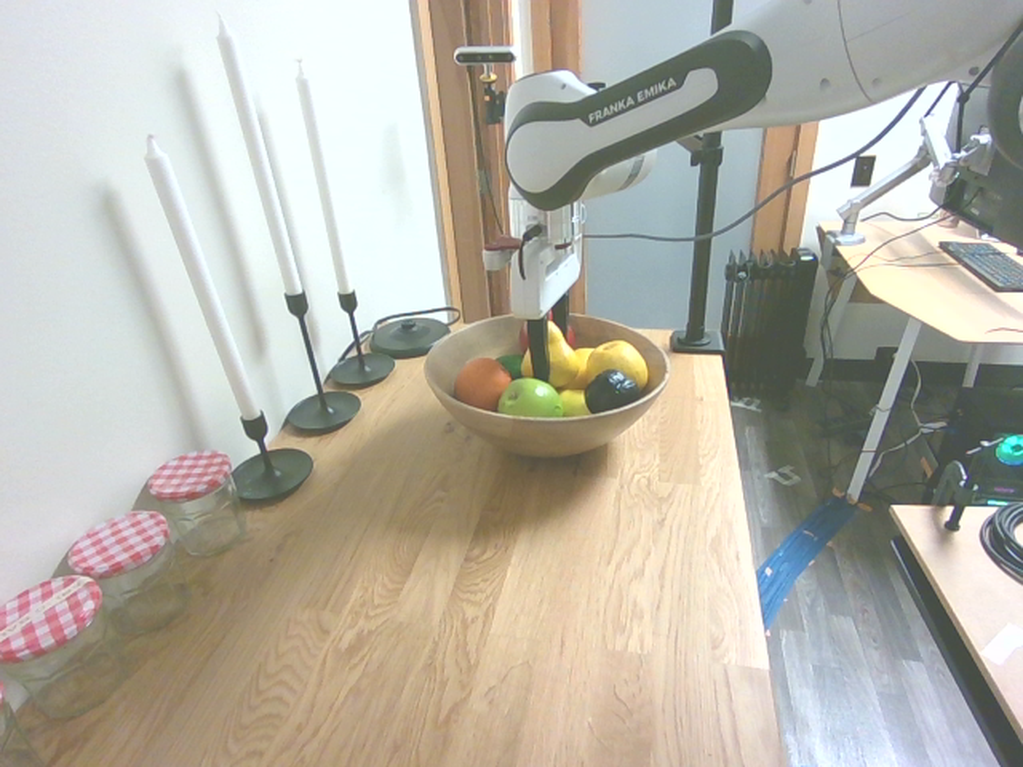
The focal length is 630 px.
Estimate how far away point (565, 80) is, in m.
0.667
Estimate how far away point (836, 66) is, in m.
0.464
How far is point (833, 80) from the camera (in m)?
0.472
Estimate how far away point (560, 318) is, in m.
0.852
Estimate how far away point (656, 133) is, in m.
0.523
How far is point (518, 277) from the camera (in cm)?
70.0
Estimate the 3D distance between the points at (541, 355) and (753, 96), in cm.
38.1
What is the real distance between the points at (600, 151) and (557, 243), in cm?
19.8
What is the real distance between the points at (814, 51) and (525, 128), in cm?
24.3
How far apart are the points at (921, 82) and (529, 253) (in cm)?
37.3
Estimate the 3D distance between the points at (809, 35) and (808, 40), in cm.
0.3
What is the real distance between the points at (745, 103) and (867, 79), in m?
0.088
